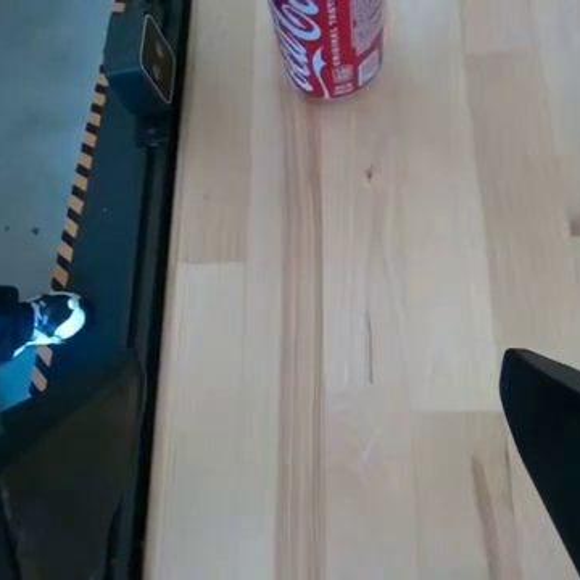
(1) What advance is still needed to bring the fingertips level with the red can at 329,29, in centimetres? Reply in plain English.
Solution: Along the gripper's pointing direction, the red can at 329,29 lies ahead of the fingertips by 23 centimetres.
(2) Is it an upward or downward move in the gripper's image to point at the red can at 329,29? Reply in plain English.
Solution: To line up on the red can at 329,29, the camera view shows the gripper should go up.
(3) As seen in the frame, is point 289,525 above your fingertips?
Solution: No.
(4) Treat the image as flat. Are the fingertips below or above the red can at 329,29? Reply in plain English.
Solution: The fingertips appear below the red can at 329,29 in the image.
